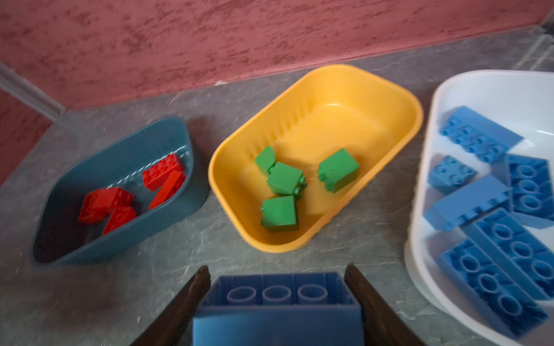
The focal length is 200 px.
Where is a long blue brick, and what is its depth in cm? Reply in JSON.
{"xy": [483, 195], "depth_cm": 18.5}
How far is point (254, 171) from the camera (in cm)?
30.4
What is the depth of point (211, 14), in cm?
36.3
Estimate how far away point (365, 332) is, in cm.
7.0
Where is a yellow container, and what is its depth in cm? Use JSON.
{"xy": [343, 108], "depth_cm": 31.4}
